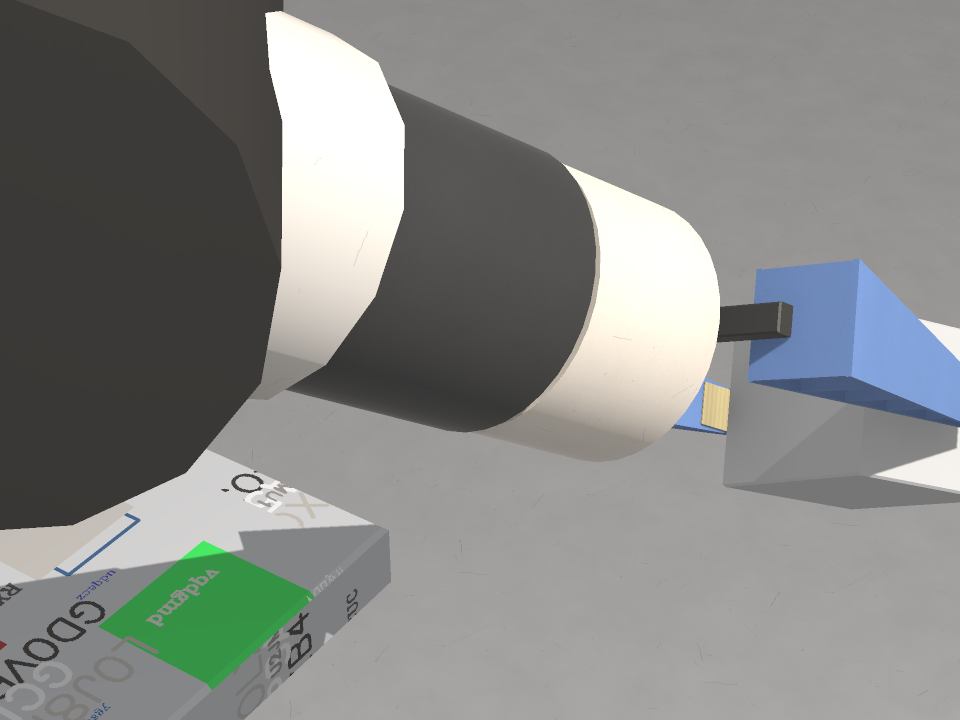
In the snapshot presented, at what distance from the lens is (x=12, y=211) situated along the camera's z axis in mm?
304

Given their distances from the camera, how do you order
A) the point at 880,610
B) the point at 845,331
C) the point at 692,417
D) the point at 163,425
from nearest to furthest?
the point at 163,425, the point at 845,331, the point at 692,417, the point at 880,610

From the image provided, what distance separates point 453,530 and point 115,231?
1620mm

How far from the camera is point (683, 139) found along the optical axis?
2.619 metres

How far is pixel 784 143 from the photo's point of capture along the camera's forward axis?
2608 millimetres

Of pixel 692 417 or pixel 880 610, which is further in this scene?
pixel 880 610

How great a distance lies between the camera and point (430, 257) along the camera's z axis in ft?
1.292

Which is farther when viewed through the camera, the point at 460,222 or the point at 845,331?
the point at 845,331

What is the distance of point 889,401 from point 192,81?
26.8 cm

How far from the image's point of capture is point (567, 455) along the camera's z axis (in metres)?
0.481

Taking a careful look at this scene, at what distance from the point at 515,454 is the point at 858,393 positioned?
1.534m

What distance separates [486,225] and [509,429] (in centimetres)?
6.5

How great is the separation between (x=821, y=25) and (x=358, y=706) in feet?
5.345

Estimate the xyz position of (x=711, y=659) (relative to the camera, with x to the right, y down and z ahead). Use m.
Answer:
(0.221, 0.285, 1.758)

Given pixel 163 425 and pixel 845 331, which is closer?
pixel 163 425

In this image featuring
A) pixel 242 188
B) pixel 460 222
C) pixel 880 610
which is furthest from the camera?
pixel 880 610

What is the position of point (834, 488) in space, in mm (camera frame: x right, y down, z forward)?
(109, 40, 568)

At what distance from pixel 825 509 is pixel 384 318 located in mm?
1604

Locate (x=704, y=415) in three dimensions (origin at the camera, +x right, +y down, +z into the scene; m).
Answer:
(0.072, 0.018, 0.588)

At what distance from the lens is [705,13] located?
2.972m

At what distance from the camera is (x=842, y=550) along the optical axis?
6.191ft

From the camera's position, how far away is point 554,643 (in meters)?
1.777

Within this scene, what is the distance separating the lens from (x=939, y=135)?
8.616ft
